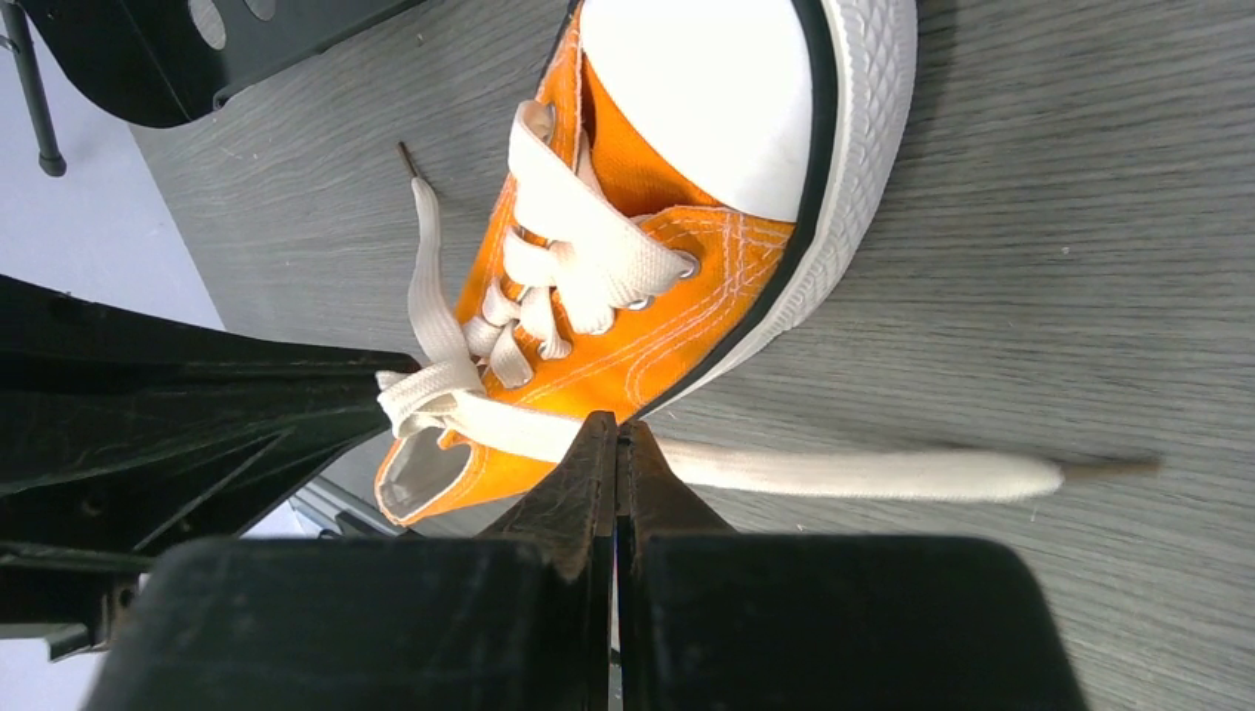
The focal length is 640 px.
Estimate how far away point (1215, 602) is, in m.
0.135
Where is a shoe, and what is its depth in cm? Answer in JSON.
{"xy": [708, 129], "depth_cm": 12.1}
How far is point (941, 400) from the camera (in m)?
0.158
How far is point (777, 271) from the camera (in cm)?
13.9
